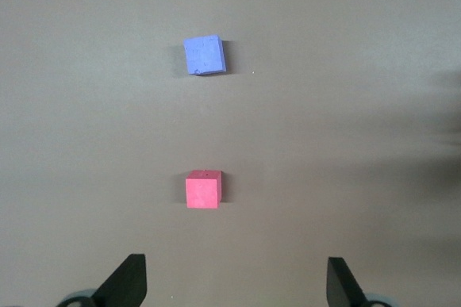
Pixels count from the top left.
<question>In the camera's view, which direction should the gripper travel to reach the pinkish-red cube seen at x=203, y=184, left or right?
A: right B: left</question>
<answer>B</answer>
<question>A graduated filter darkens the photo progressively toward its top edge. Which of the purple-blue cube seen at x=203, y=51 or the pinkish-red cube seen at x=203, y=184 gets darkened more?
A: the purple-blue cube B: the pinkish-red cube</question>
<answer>A</answer>
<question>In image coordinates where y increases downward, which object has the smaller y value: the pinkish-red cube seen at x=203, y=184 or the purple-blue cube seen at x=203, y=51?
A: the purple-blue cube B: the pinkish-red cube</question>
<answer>A</answer>
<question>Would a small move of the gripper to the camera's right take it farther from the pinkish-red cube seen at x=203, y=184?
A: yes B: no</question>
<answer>A</answer>
